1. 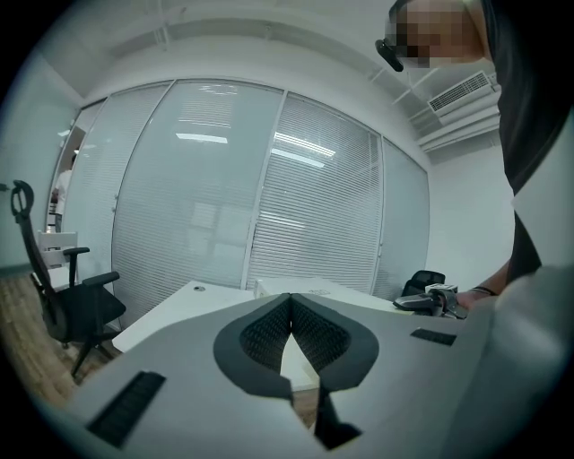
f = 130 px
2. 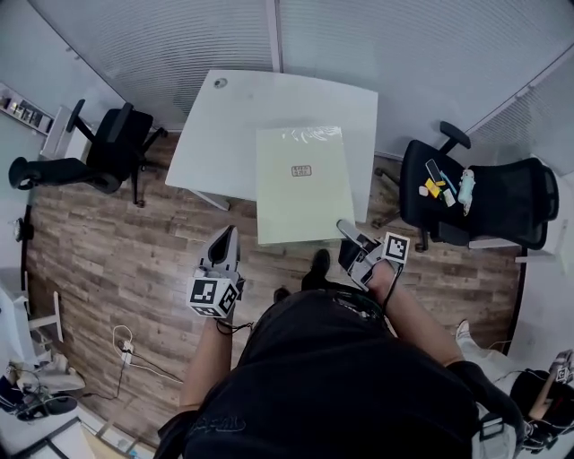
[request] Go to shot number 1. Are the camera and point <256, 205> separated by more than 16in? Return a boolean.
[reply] true
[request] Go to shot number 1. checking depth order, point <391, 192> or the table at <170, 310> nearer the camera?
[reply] the table at <170, 310>
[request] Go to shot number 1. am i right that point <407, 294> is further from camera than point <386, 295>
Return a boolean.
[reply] false
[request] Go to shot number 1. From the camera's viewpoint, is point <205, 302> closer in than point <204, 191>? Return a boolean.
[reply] true
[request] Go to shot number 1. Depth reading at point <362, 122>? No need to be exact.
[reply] 40in
